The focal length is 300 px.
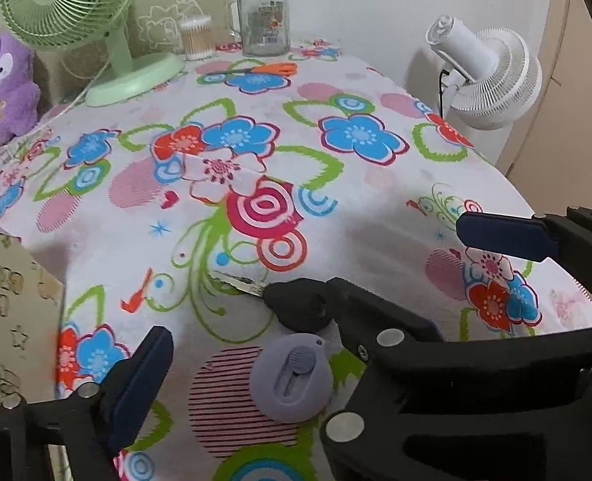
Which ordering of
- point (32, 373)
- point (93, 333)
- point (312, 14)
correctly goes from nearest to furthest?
1. point (32, 373)
2. point (93, 333)
3. point (312, 14)

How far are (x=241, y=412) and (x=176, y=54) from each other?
1.908ft

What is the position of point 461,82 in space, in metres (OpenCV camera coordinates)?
(0.381, -0.358, 0.524)

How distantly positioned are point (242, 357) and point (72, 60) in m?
0.599

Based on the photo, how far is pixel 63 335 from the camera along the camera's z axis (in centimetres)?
13.5

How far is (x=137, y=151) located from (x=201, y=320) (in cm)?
19.1

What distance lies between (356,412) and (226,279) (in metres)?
0.126

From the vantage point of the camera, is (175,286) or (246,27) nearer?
(175,286)

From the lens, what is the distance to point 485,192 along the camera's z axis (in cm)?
21.5

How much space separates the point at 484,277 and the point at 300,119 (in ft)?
0.692

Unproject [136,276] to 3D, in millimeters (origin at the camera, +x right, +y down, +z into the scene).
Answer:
(-99, 22, 163)

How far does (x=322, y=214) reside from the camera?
0.194 meters

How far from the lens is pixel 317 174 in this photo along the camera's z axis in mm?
219

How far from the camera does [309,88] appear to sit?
0.316 meters

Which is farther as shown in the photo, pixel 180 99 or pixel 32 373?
pixel 180 99

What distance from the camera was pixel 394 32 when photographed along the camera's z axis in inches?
21.72

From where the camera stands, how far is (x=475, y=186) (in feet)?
0.714

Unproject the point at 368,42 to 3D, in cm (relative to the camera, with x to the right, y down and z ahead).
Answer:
(17.7, -45.8, 55.9)

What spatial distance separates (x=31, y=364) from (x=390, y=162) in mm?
284

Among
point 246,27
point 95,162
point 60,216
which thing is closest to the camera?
point 60,216

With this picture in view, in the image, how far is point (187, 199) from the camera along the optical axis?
0.665 feet

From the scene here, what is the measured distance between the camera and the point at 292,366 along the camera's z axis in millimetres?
127

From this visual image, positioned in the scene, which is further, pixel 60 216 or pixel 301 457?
pixel 60 216
